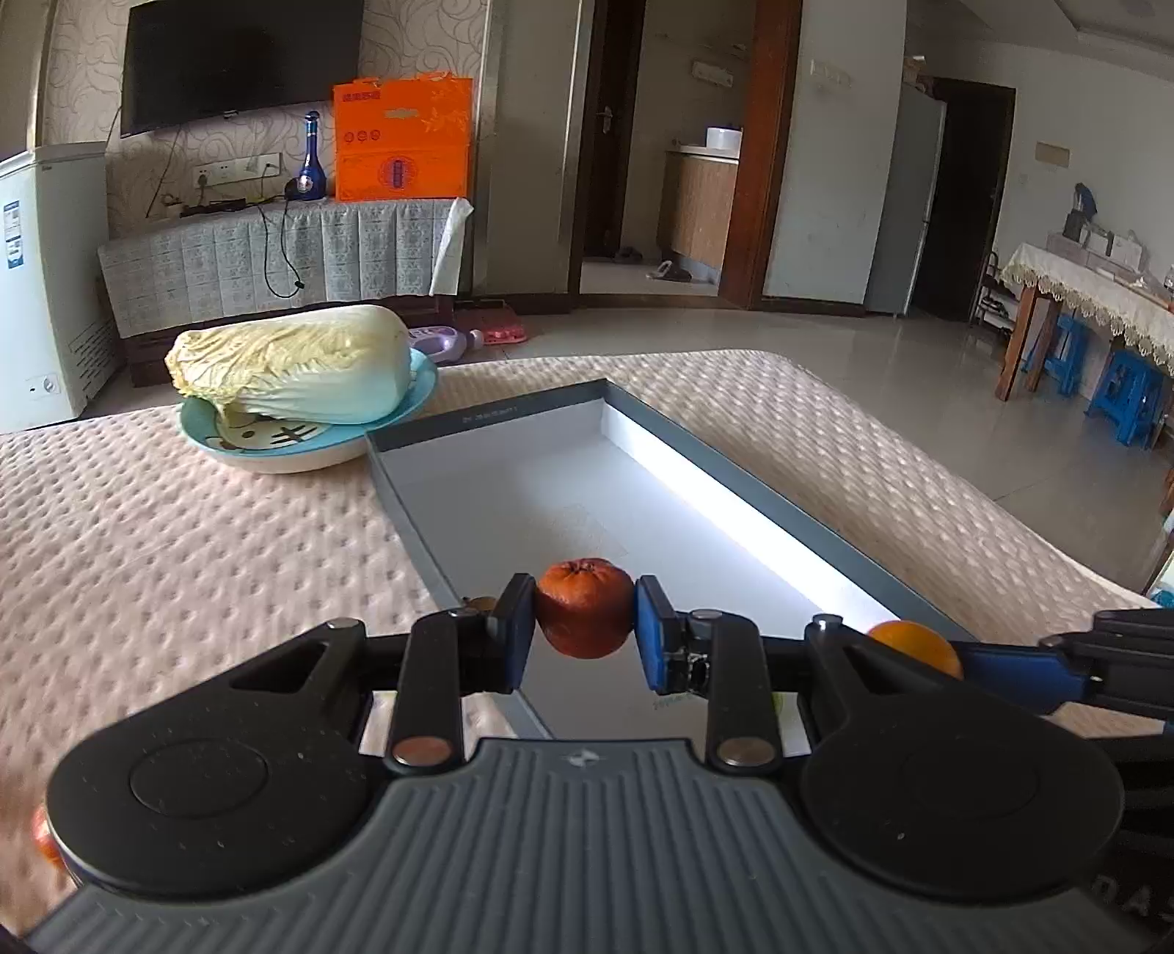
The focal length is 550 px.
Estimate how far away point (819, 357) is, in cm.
223.8
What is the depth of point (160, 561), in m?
0.244
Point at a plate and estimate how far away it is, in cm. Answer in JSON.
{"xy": [250, 435], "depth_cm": 35.9}
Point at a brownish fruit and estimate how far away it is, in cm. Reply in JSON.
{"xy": [585, 604], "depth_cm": 14.0}
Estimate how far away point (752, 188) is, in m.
2.357
